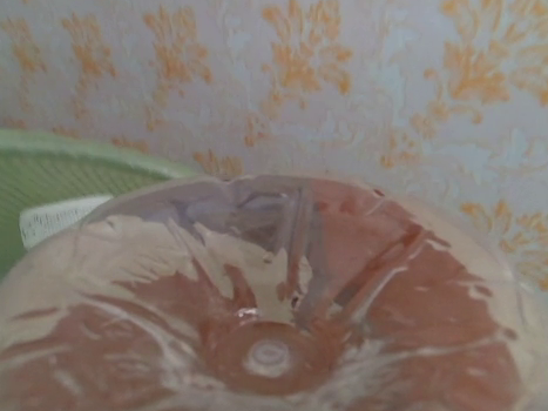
| less depth (pixel (90, 12) vs pixel (414, 189)) | Pixel (414, 189). |
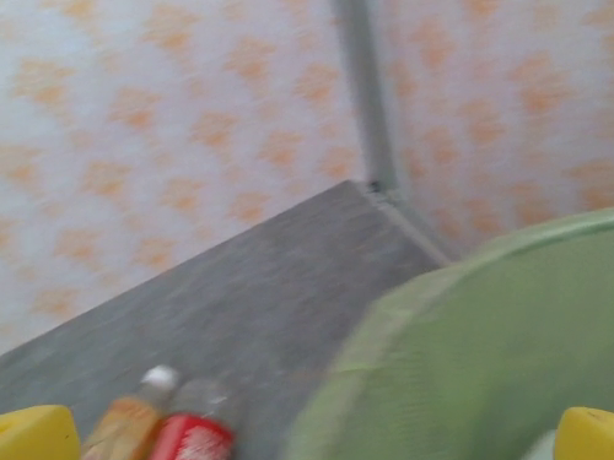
| less depth (pixel (469, 247) vs pixel (229, 434)) | Pixel (229, 434). |
